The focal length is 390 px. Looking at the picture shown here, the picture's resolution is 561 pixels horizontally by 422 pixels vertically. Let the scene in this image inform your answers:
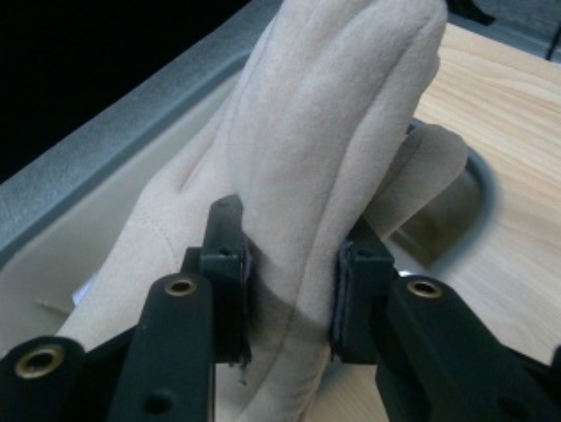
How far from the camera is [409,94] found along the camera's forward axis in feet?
0.249

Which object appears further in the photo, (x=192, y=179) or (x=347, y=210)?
(x=192, y=179)

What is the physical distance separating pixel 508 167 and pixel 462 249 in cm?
13.6

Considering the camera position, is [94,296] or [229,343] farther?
[94,296]

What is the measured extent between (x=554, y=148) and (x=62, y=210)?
33.9 cm

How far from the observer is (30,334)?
244 millimetres

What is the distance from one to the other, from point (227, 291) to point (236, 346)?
0.012 m

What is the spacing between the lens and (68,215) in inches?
9.74

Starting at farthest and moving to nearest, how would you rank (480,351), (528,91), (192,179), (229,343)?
(528,91) → (192,179) → (229,343) → (480,351)

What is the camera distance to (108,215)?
0.878 feet

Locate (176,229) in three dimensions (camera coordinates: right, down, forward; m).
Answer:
(-0.030, 0.005, 0.108)

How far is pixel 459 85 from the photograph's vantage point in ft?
1.065

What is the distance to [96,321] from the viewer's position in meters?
0.121

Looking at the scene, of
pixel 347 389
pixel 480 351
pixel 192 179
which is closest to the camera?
pixel 480 351

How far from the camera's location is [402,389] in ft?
0.222

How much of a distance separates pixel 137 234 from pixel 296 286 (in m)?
0.059

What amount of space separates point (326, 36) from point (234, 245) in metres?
0.045

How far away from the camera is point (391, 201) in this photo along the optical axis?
100 mm

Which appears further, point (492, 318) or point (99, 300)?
point (492, 318)

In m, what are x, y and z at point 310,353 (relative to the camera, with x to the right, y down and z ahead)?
(0.006, 0.032, 0.086)

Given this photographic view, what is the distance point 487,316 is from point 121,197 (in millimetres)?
249

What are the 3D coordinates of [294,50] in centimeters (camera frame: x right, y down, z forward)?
(0.3, -3.3, 8.0)

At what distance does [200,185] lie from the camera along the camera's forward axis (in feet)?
0.351
